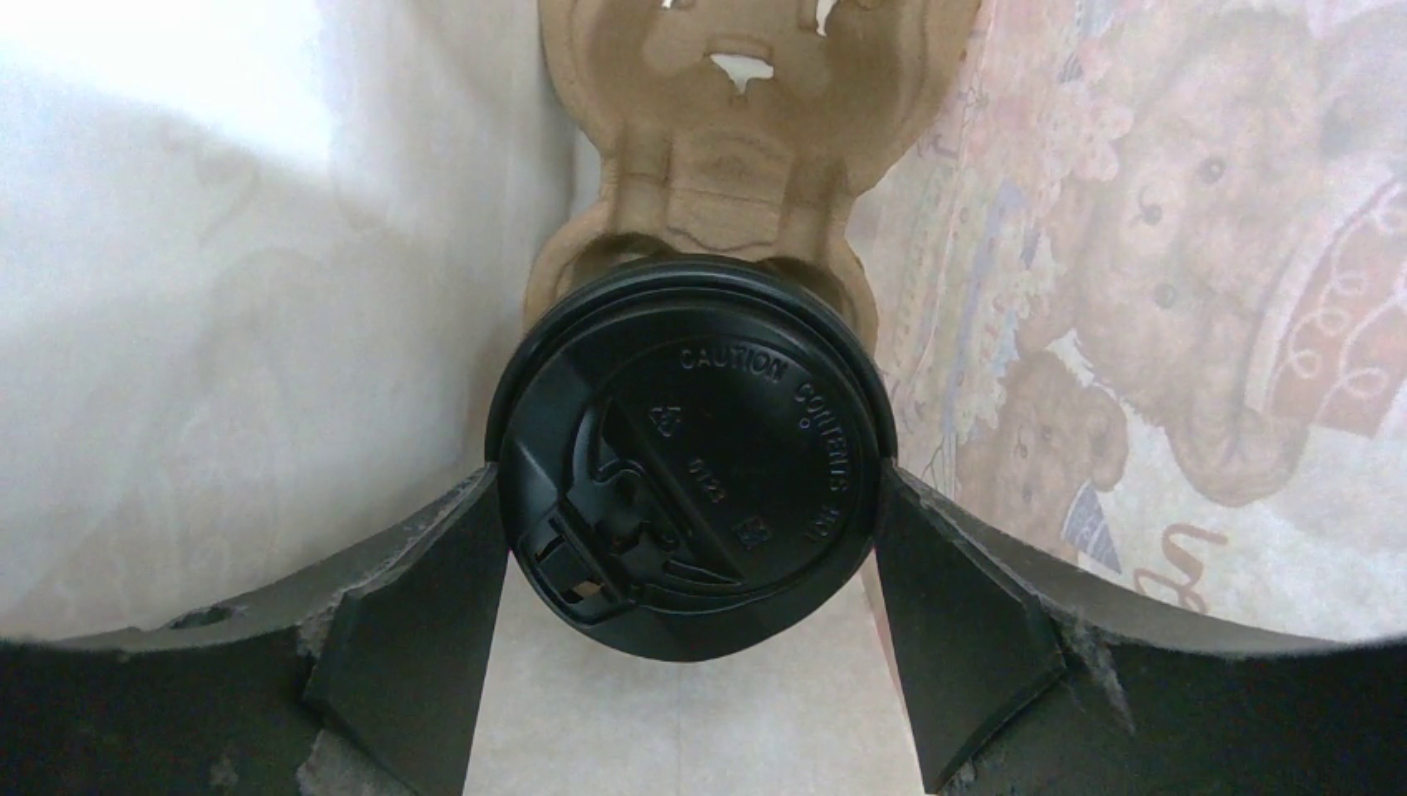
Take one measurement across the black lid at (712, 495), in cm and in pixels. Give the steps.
Real size ≈ 8.0 cm
Opposite edges: (596, 283), (785, 628)
Size in the image = √((785 - 596)² + (628 - 283)²) = 393 px
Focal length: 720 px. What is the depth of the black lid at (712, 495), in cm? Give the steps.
Depth = focal length · real size / size in the image = 720 · 8.0 / 393 = 14.7 cm
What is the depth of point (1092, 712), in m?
0.065
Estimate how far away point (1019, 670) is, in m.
0.080
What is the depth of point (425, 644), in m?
0.098
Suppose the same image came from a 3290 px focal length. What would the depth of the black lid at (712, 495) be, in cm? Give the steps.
Depth = focal length · real size / size in the image = 3290 · 8.0 / 393 = 67.0 cm
